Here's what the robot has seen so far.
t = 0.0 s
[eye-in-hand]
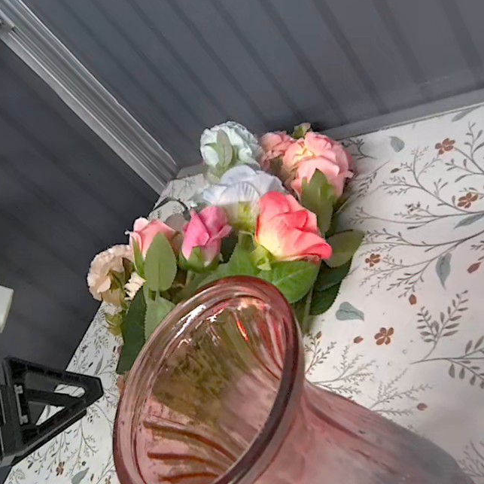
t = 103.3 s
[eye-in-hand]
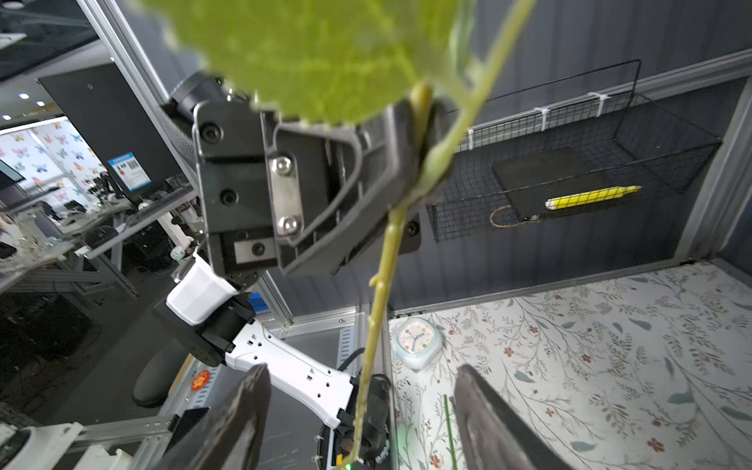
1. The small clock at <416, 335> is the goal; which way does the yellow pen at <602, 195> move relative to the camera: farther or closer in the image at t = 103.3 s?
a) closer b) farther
b) farther
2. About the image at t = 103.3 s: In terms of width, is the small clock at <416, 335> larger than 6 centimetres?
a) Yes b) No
a) Yes
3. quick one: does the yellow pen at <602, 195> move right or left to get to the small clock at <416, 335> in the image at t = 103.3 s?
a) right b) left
b) left
